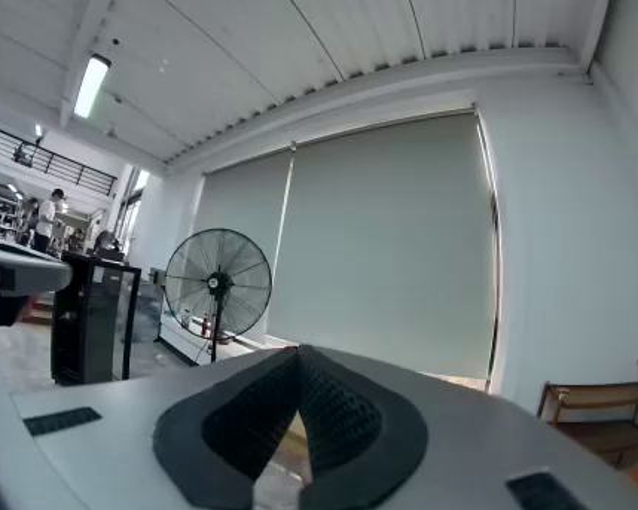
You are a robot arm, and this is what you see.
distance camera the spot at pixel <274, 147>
About 231.8 cm
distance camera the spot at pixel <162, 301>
About 267.1 cm
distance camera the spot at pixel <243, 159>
About 258.8 cm
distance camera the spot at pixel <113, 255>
About 303.3 cm
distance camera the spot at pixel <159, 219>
About 328.3 cm
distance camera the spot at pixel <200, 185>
About 305.4 cm
